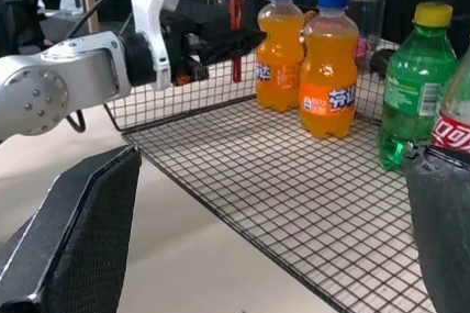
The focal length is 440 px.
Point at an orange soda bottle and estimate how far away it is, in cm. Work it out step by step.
Position in the image: (327, 71)
Edge pixels: (303, 63), (355, 65)
Apparent span = √((355 - 303)² + (65 - 63)²) = 52 px
True span ≈ 5.3 cm
Depth = focal length × true span / apparent span = 440 × 5.3 / 52 = 44.8 cm
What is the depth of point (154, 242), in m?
0.320
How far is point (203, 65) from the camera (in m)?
0.419
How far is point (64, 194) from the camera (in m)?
0.075
